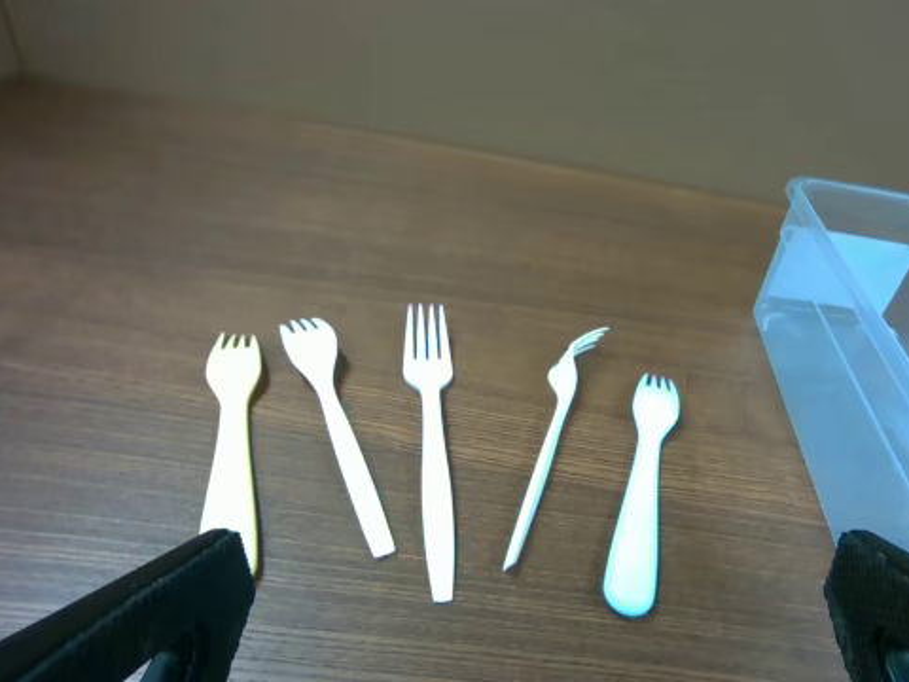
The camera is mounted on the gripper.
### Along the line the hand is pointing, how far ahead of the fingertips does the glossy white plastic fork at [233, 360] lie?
21.2 cm

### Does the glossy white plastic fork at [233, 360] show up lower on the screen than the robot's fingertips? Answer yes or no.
no

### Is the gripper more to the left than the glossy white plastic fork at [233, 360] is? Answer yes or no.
no

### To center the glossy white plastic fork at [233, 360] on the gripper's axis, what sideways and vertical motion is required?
left 16.2 cm; down 7.7 cm

